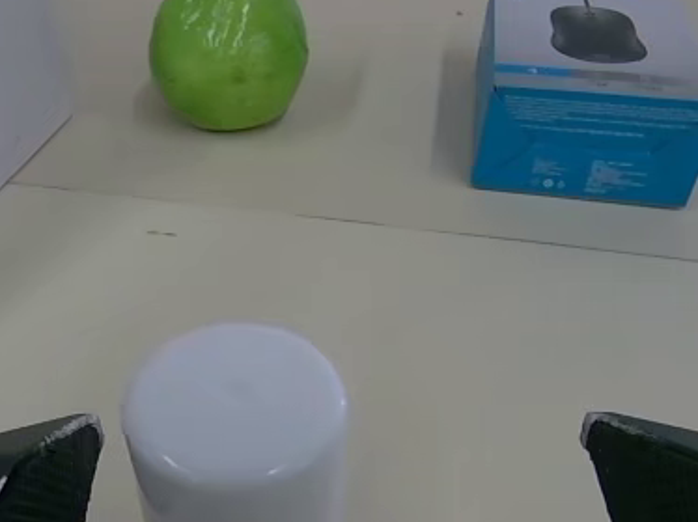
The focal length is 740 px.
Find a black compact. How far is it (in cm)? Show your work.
Position in the image: (588, 34)
Endpoints: (553, 29), (635, 29)
Apparent span = 635 - 553 = 82 px
Physical span ~ 3.3 cm
Distance from the camera = focal length * physical span / apparent span = 740 * 3.3 / 82 = 29.8 cm
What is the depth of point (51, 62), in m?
0.31
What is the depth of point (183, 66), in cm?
29.2
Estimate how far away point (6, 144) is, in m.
0.29
